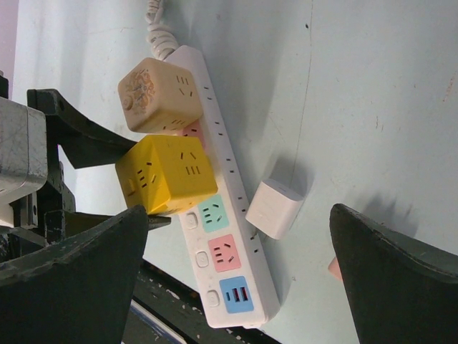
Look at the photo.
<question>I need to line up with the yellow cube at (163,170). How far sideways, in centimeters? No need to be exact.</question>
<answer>6 to the left</answer>
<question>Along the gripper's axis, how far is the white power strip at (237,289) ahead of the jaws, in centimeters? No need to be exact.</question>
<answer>2</answer>
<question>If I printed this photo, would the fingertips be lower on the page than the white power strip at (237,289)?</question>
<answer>no</answer>
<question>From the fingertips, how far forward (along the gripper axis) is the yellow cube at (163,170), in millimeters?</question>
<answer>77</answer>
